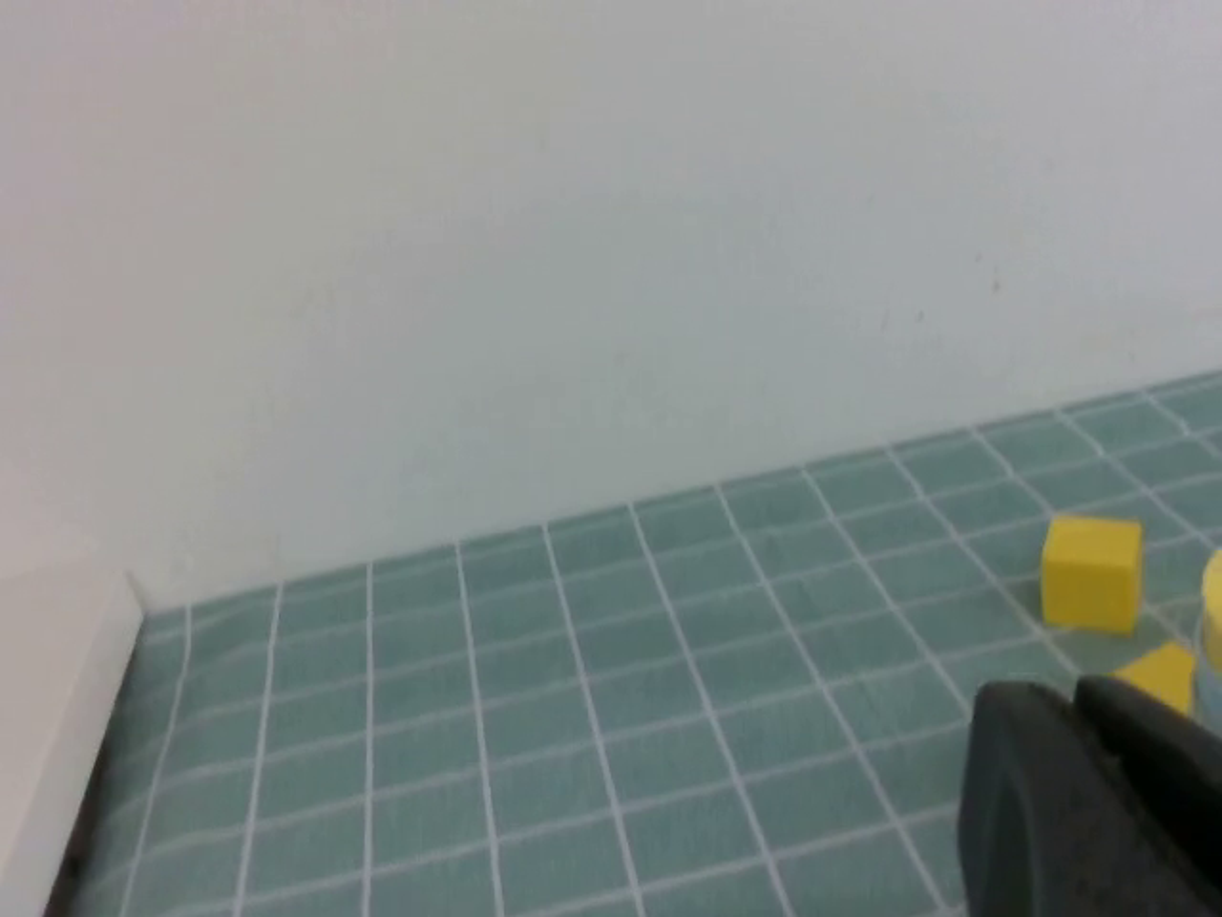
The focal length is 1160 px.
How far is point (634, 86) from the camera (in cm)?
58.9
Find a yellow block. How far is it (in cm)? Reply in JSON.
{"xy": [1159, 673], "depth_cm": 43.9}
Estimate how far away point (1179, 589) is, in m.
0.55
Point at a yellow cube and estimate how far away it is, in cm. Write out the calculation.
Location: (1093, 554)
Endpoints: (1087, 626), (1096, 518)
Span in the image = √((1096 - 1087)² + (626 - 518)²) = 108 px
Actual span ≈ 5.0 cm
Depth = focal length · actual span / span in the image = 1160 · 5.0 / 108 = 53.7 cm
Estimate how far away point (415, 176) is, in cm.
59.1
